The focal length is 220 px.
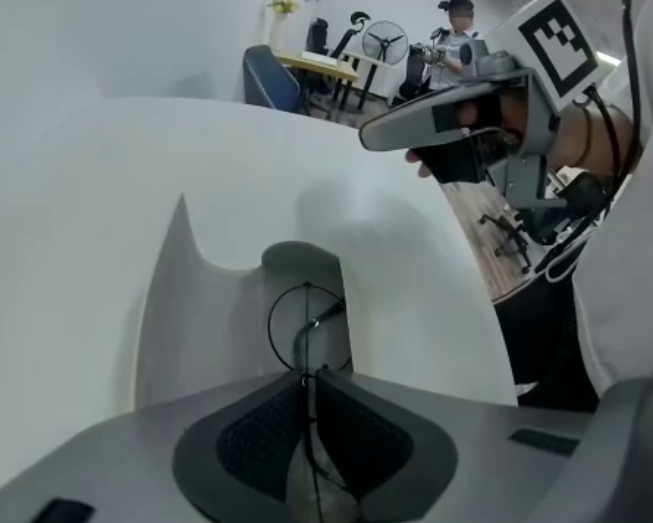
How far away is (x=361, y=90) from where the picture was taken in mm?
3224

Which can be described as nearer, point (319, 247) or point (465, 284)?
point (319, 247)

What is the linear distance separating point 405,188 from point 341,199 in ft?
0.34

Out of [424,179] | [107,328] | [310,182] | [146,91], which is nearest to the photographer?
[107,328]

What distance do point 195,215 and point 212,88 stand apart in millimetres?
929

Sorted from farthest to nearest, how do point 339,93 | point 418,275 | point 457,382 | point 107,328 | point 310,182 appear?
point 339,93, point 310,182, point 418,275, point 457,382, point 107,328

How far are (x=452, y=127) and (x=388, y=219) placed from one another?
104mm

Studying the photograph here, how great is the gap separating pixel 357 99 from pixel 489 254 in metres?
3.12

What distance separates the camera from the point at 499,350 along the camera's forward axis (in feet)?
0.54

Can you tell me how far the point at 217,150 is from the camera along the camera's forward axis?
212 mm

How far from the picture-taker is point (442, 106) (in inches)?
5.14

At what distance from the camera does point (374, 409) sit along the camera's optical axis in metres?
0.07

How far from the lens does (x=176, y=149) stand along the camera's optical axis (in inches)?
7.80

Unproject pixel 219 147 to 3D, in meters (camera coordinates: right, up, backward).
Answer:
(-0.118, 0.129, -0.216)

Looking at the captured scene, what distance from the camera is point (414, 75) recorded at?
3.15 m

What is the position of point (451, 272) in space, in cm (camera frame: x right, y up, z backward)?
(12.2, -1.0, -20.3)

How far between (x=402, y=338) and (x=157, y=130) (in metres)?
0.35

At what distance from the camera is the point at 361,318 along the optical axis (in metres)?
0.15

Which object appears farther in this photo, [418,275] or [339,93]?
[339,93]

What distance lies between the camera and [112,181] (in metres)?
0.15

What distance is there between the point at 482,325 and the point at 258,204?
0.23m

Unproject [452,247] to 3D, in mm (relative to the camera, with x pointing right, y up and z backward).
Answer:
(138, 15, -226)

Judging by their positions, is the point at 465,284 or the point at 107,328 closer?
the point at 107,328
